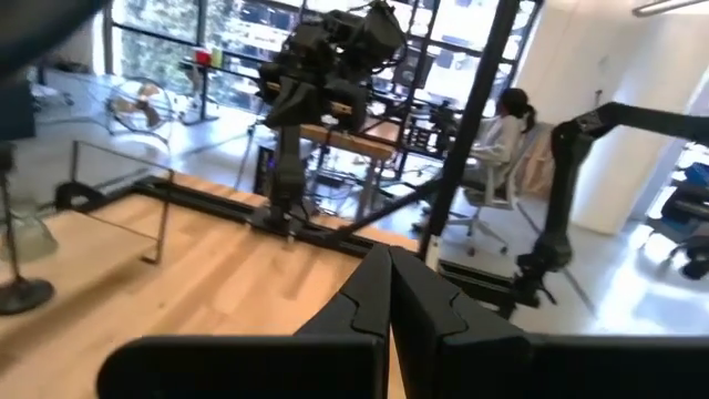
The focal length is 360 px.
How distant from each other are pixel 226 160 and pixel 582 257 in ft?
12.193

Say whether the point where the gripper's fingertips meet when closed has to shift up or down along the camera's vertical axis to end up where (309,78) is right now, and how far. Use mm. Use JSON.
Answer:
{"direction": "up", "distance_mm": 192}

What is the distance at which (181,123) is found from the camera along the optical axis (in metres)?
4.386

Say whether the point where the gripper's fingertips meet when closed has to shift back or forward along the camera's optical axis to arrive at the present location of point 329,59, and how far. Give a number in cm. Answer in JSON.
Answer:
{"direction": "forward", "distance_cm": 38.6}

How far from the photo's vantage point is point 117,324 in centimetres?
52.7

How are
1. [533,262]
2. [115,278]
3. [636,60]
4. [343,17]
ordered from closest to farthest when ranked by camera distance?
[343,17] < [115,278] < [533,262] < [636,60]

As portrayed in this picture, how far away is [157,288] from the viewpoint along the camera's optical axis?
61.5 cm

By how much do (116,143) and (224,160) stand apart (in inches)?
38.97

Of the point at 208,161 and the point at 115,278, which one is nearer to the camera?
the point at 115,278

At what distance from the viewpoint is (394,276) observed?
86 millimetres

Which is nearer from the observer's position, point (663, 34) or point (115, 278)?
point (115, 278)

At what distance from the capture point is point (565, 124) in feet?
2.346

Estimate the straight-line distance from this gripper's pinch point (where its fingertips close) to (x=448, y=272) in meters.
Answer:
0.812

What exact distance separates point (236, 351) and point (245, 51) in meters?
5.110

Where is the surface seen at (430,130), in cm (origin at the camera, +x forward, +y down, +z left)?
(246.5, -49.6, -50.5)

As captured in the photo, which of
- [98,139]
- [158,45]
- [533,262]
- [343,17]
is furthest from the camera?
[158,45]

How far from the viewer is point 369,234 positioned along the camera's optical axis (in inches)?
38.51

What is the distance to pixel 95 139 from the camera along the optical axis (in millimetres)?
3367

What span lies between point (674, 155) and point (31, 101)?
6291 mm

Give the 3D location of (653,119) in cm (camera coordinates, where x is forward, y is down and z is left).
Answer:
(62.4, -14.7, -52.1)

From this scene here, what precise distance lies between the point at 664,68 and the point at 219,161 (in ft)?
15.169

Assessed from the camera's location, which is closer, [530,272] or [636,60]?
[530,272]

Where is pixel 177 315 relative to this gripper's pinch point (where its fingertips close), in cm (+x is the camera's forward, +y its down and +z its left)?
(46.1, 16.1, 29.6)

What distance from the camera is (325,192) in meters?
2.963

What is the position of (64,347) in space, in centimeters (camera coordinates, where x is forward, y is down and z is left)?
(47.3, 19.3, 38.9)

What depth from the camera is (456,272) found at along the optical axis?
0.876 metres

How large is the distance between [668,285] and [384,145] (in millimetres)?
3317
